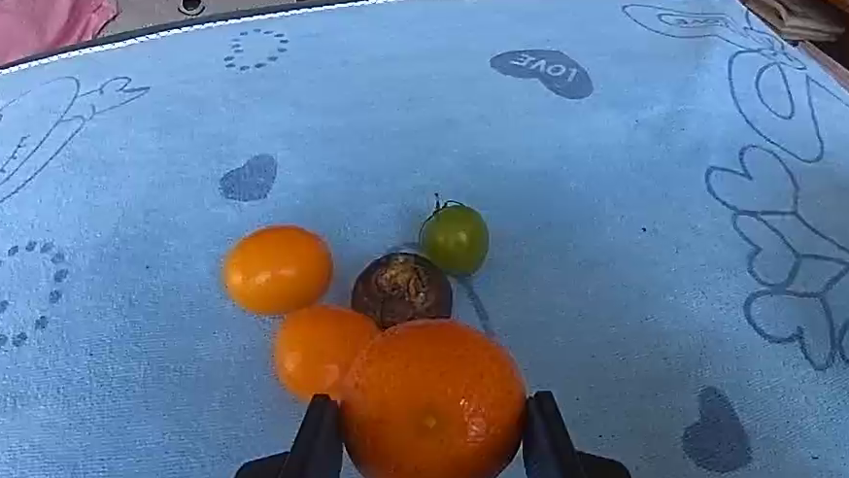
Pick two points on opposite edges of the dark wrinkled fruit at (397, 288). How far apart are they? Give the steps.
Real size ≈ 3.8 cm
Edge pixels: (351, 297), (448, 280)
Apparent size = √((448 − 351)² + (297 − 280)²) = 98 px
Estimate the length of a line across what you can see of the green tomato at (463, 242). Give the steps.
Real size ≈ 3.0 cm
Edge pixels: (428, 216), (484, 258)
Apparent size = √((484 − 428)² + (258 − 216)²) = 70 px
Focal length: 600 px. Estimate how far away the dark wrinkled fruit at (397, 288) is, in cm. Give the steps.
Depth = focal length × real size / apparent size = 600 × 3.8 / 98 = 23.3 cm
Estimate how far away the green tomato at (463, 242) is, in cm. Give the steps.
Depth = focal length × real size / apparent size = 600 × 3.0 / 70 = 25.7 cm
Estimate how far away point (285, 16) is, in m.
0.469
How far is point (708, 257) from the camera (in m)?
0.277
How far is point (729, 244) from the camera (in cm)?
28.4
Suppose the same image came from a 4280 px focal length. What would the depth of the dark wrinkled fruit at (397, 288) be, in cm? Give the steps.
Depth = focal length × real size / apparent size = 4280 × 3.8 / 98 = 166.0 cm
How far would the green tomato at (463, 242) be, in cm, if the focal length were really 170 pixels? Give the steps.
Depth = focal length × real size / apparent size = 170 × 3.0 / 70 = 7.3 cm
